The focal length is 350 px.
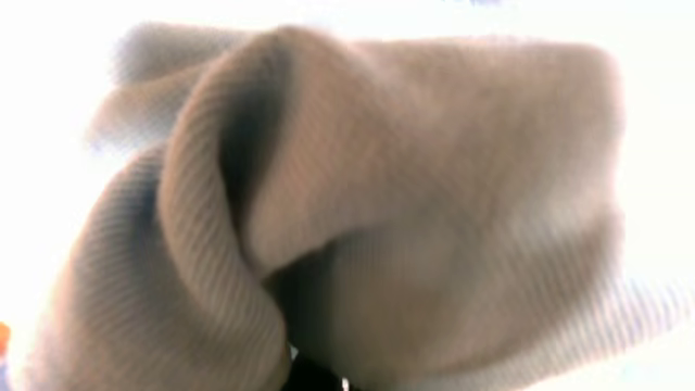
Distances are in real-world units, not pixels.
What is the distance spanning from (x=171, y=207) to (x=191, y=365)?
2.9 cm

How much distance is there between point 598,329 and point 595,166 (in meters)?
0.032

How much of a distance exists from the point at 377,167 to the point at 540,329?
0.145 ft

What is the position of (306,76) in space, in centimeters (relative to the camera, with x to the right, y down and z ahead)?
(-0.8, -2.2, 6.6)

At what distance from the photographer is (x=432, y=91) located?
68mm

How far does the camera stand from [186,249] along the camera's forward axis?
6.3 cm

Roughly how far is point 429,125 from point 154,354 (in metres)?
0.065

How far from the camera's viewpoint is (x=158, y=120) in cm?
8.1

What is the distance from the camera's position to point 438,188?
6.5cm

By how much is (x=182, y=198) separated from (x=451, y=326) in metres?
0.055

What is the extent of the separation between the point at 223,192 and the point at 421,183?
38mm

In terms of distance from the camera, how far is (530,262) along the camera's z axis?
67mm

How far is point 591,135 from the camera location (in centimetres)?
6.9

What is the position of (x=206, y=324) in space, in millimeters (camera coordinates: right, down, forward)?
(-26, 24, 65)

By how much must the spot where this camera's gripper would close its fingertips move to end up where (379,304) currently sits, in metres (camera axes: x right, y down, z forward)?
(0.007, -0.013, -0.026)

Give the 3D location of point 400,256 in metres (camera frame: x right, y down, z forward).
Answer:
(0.010, 0.012, 0.068)

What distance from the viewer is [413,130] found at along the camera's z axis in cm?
6.4

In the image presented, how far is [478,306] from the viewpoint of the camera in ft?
0.220

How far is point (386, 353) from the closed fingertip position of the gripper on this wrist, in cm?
2.8

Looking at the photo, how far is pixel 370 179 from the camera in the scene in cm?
6.4

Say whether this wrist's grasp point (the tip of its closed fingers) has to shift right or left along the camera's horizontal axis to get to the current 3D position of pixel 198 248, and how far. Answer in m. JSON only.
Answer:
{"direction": "left", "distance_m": 0.026}
